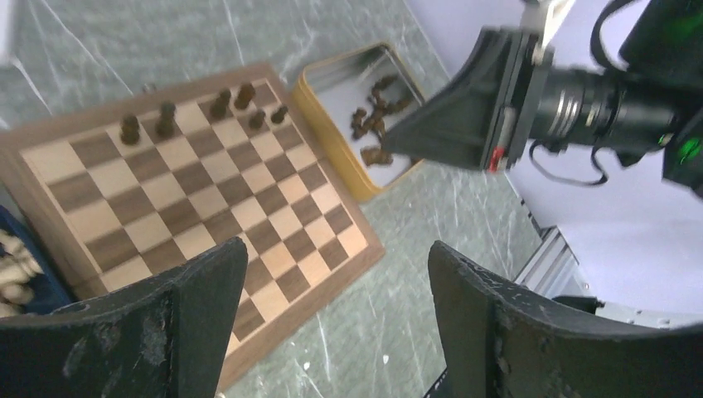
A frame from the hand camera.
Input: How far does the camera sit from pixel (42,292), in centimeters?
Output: Pixel (42,292) sits about 29.4 cm away.
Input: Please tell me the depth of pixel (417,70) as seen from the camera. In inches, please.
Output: The camera is 25.4 in from pixel (417,70).
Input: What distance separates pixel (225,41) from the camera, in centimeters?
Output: I'd estimate 45.7 cm.
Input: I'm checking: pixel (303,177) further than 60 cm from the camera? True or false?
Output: false
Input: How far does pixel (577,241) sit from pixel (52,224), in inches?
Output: Just about 32.3 in.
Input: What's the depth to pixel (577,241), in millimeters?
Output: It's about 713 mm away.
